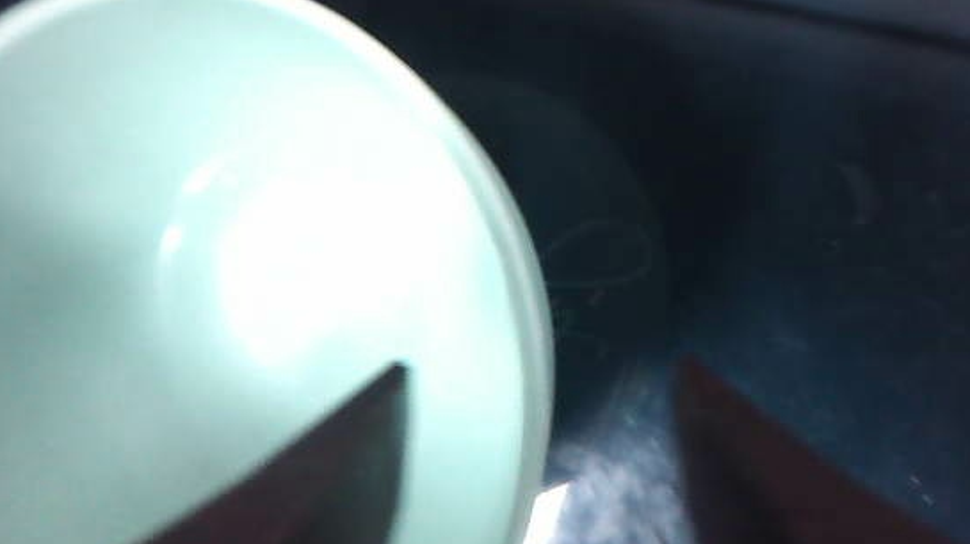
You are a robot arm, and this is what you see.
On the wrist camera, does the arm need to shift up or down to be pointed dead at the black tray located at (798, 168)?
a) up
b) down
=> a) up
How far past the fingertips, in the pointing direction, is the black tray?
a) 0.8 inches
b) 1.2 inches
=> b) 1.2 inches
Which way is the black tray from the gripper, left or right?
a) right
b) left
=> a) right
